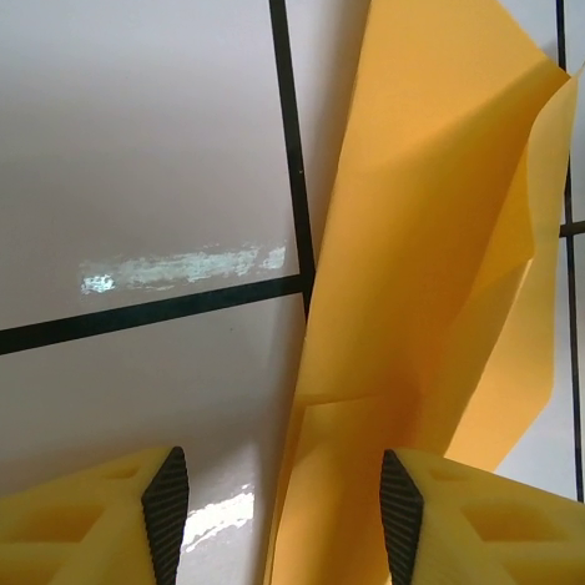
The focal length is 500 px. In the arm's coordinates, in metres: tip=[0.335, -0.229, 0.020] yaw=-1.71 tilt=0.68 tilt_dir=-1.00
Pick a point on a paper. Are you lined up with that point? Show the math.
Paper: at (433, 299)
Spot straight below the gripper: (255, 451)
Gap right in the image: about 0.050 m
Gap up in the image: about 0.030 m
Image right, in the arm's axes = (cos(yaw), sin(yaw)) = (cos(-1.71), sin(-1.71)) = (-0.139, -0.990)
Image up, in the arm's axes = (-sin(yaw), cos(yaw)) = (0.990, -0.139)
Move = gap right * image right + gap up * image up = 0.050 * (-0.139, -0.990) + 0.030 * (0.990, -0.139) = (0.023, -0.054) m
Goal = tip + move = (0.335, -0.229) + (0.023, -0.054) = (0.358, -0.283) m
Distance to move = sqrt(0.023^2 + (-0.054)^2) = 0.059 m
Lined up (within 0.02 m)? 0.059 >= 0.02, so no
